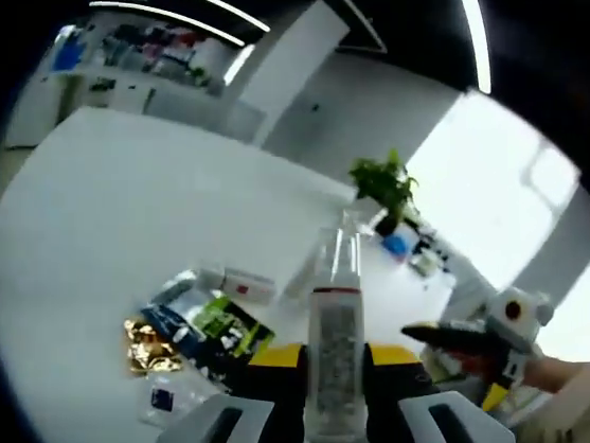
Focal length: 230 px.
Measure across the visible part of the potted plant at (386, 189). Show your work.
Physical size ≈ 32.7 cm
Edge pixels: (368, 158), (402, 216)
Size in pixels = √((402 − 368)² + (216 − 158)²) = 67 px
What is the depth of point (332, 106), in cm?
262.8
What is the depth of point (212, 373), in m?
0.197
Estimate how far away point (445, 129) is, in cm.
195.5
